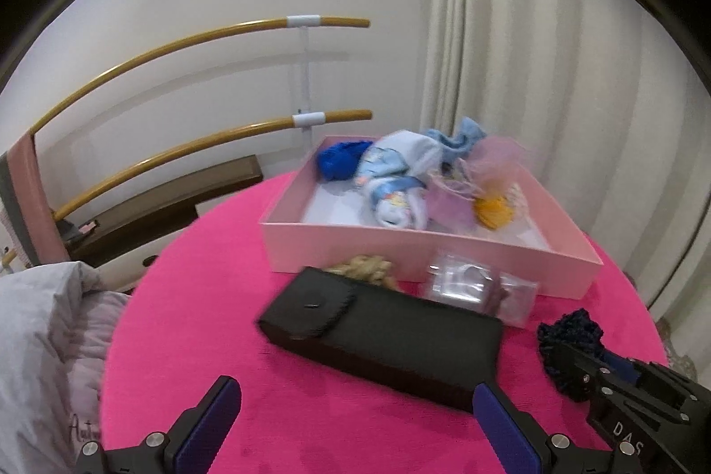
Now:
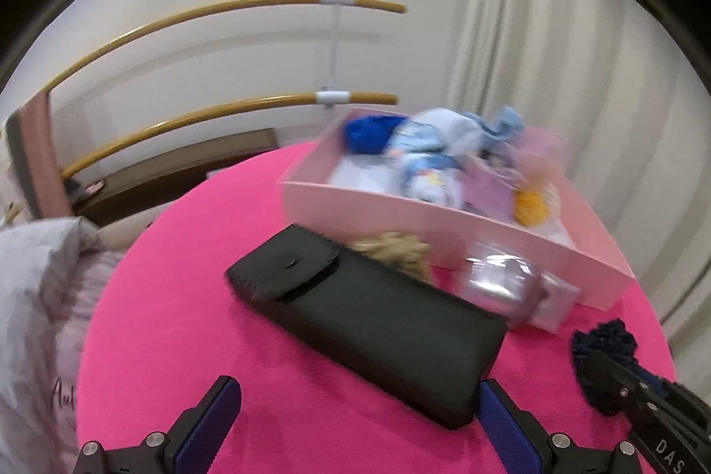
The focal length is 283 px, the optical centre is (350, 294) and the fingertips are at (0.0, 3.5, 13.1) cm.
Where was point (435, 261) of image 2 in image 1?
[401, 277]
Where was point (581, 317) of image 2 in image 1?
[548, 310]
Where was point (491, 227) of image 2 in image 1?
[450, 241]
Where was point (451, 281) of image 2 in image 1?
[419, 292]
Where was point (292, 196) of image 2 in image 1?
[272, 234]
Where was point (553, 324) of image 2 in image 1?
[518, 320]
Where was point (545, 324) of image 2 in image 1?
[510, 321]
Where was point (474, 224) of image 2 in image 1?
[434, 240]
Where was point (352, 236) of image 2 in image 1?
[328, 264]
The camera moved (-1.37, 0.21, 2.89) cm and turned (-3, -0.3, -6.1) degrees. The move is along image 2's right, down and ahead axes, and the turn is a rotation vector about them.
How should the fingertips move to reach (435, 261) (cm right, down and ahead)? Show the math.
In image 1: (401, 277)
Lens distortion: small
Corrected for the turn = (401, 277) rotated by (3, 0.3, 6.1) degrees = (405, 268)
Shift in x = 405 - 435 = -30 px
Pixels from centre = 405 - 350 = 55 px
Depth = (focal length · move right - pixels from centre · move ahead) / shift = (283 · (-1.37) - 55 · 2.89) / (-30) = (-387.71 - 158.95) / (-30) = -546.66 / (-30) = 18.2 cm
Right of the camera ≈ 5.7 cm
Down from the camera ≈ -2.2 cm
Offset = (right, down, depth) - fingertips = (5.7, -2.2, 18.2) - (0.0, 3.5, 13.1) = (5.7, -5.7, 5.1) cm
Between the fingers? no
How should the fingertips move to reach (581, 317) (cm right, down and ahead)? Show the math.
In image 1: (548, 310)
Lens distortion: too large to triangulate
Depth by eye ≈ 16.3 cm
Right of the camera ≈ 17.8 cm
Down from the camera ≈ 1.8 cm
Offset = (right, down, depth) - fingertips = (17.8, 1.8, 16.3) - (0.0, 3.5, 13.1) = (17.8, -1.7, 3.2) cm
Between the fingers? no
